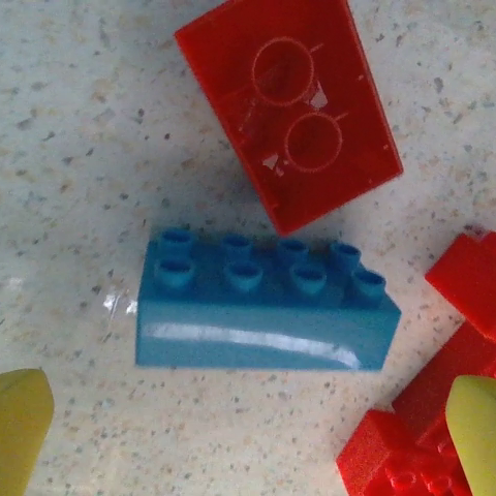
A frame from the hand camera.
Say how far the tabletop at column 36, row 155 is from the blue lego at column 264, row 315. (in inches) A rough figure will do.
3
Work out how far the blue lego is from the camera's viewpoint. (in inches) A rough figure will do.
4
